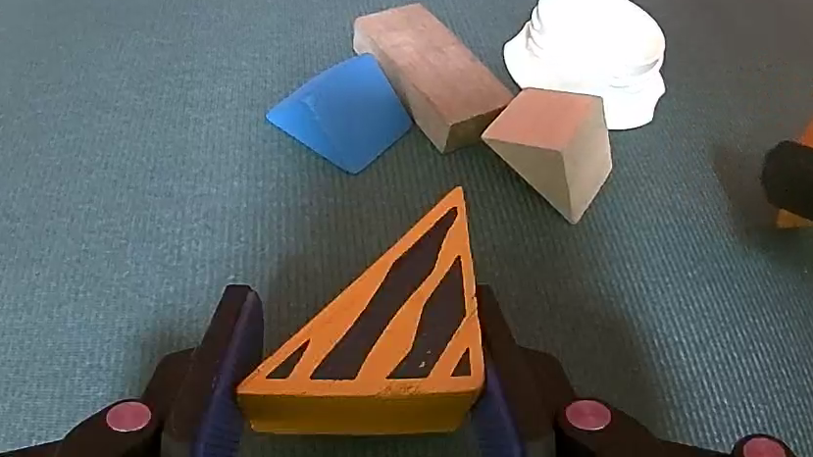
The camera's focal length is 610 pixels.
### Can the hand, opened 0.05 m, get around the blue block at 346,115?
yes

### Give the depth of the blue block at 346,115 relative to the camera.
~0.178 m

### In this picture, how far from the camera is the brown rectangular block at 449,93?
~0.186 m

